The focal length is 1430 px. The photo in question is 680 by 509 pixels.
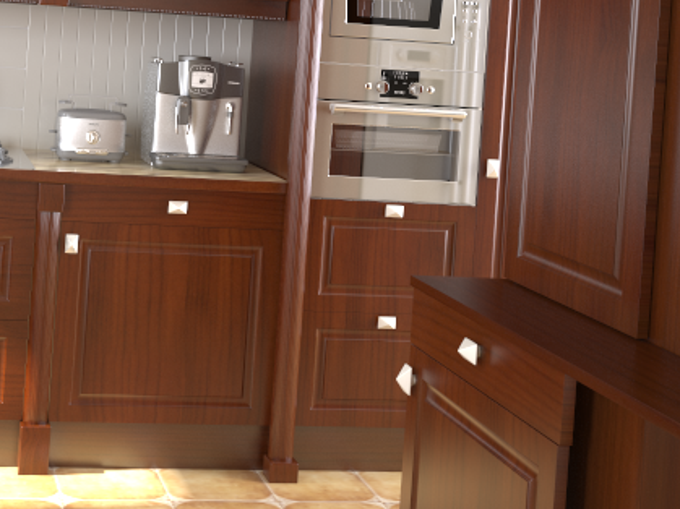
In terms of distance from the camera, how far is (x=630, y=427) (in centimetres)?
204

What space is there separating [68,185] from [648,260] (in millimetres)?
1998

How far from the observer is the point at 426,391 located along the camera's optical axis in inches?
103

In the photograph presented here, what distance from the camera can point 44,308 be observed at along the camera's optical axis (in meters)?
3.84

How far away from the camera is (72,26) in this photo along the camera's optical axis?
4.32m

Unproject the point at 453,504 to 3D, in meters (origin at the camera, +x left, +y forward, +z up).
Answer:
(-0.18, 2.47, -0.40)

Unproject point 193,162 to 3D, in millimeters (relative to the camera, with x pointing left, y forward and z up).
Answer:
(409, 4033, 254)

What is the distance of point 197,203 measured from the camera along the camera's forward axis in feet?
12.9

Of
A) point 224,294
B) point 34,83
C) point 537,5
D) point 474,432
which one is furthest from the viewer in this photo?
point 34,83

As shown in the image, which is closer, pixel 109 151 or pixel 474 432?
pixel 474 432

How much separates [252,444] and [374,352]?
425 millimetres

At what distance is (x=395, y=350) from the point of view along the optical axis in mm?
4161

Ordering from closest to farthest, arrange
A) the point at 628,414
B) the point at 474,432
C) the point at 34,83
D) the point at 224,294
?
the point at 628,414 < the point at 474,432 < the point at 224,294 < the point at 34,83

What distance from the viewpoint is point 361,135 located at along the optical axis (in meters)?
4.04

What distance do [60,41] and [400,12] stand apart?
3.51ft

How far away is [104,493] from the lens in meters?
3.80

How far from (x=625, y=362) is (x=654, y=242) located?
9.2 inches

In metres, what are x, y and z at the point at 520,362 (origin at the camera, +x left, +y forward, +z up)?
(-0.26, 2.23, -0.16)

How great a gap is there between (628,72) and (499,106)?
188 cm

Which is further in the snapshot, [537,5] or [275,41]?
[275,41]

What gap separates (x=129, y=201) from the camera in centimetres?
388

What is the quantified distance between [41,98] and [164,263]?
0.77 meters

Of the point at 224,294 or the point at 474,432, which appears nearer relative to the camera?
the point at 474,432
